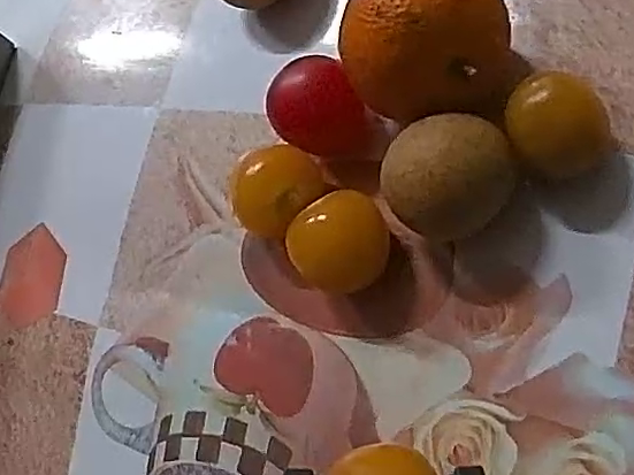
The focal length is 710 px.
Operator: If the tangerine at [425, 36] slid sideways at a constant speed, which way, left or right, would get it out of the photo sooner?
Robot: right
Operator: Which half of the picture would contain the tangerine at [425, 36], left or right, after a flip that keeps the top and bottom edges where they are?
Robot: left
